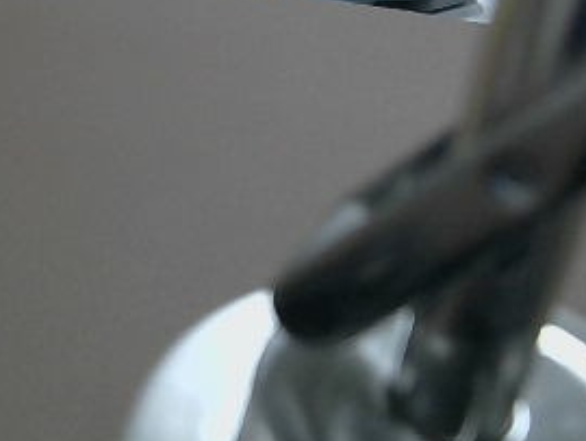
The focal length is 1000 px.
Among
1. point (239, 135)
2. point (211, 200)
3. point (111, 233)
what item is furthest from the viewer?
point (239, 135)

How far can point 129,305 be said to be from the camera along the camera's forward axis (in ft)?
1.059

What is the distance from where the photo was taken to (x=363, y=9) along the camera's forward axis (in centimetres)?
52.2

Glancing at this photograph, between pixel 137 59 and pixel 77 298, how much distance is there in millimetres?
160

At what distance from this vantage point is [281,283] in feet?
0.620

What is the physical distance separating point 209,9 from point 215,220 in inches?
6.60

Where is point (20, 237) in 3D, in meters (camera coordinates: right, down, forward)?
(-0.094, 0.006, 0.339)

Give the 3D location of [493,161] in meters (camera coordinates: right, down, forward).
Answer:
(0.033, -0.010, 0.169)

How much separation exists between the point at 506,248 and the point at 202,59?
0.305m

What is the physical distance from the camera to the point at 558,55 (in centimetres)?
16.3

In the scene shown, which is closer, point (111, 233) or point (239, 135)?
point (111, 233)

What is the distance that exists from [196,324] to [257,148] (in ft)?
0.350

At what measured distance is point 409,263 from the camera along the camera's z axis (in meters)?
0.175

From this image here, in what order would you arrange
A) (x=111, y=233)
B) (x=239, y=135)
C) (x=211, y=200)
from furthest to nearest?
(x=239, y=135) > (x=211, y=200) > (x=111, y=233)

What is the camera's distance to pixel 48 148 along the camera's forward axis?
1.257 feet

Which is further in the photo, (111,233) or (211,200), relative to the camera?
(211,200)

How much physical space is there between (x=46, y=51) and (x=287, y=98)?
110 millimetres

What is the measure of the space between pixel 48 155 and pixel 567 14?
259mm

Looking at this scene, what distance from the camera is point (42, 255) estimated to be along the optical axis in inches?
13.17

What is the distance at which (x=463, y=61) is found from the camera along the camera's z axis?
49.3cm

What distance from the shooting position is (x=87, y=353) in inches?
11.95

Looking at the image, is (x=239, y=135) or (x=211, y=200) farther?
(x=239, y=135)

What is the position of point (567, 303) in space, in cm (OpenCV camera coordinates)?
(9.5, 2.9, 36.2)
